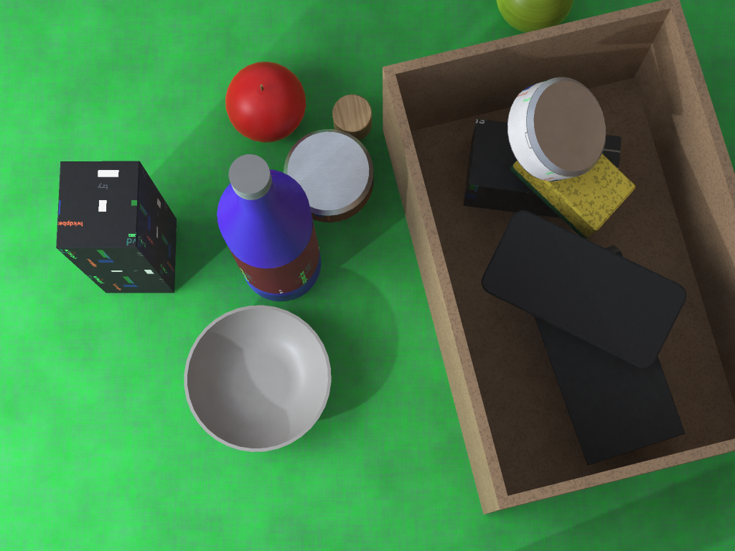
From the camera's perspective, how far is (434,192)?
1.241 meters

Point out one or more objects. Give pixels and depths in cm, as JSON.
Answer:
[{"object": "cylinder", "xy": [352, 115], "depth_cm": 122.7}, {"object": "box", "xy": [116, 227], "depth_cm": 104.1}]

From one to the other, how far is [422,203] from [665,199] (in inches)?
11.59

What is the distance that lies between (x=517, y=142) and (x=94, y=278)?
396mm

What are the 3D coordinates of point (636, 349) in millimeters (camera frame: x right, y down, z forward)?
(226, 62, 1084)

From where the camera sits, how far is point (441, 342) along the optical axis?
46.63 inches

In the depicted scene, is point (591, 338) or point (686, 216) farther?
point (686, 216)

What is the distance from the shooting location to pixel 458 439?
1.195 metres

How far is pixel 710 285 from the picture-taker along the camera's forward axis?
1180 millimetres

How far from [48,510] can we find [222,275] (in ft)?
0.885

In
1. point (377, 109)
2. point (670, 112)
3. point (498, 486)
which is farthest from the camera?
point (377, 109)

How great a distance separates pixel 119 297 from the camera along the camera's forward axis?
1227 millimetres

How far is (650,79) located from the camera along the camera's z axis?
1209mm

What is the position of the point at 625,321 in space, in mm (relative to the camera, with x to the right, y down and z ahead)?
(217, 38, 1085)

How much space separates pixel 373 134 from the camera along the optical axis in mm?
1257

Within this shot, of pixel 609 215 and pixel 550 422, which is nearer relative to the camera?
pixel 609 215

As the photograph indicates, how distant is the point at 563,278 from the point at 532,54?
199 millimetres

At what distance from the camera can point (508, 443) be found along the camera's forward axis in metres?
1.191
